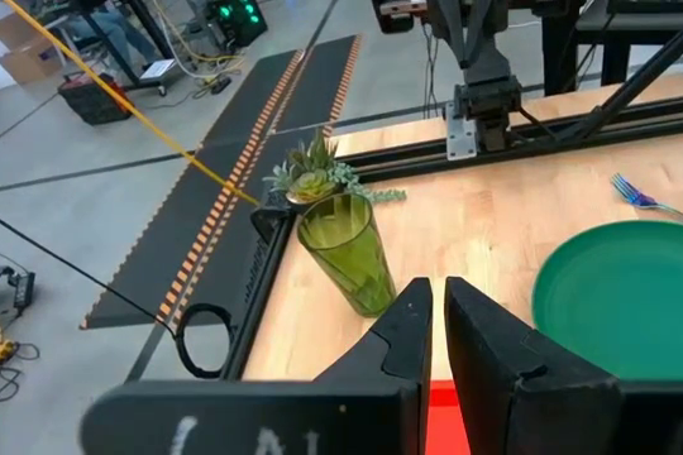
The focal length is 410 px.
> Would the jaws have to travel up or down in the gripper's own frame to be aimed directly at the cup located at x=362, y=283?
For pointing at the cup located at x=362, y=283, the required vertical shift in the gripper's own frame is down.
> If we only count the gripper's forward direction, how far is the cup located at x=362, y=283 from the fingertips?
The axial distance from the jaws to the cup located at x=362, y=283 is 13.8 in.
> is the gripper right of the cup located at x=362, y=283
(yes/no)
yes
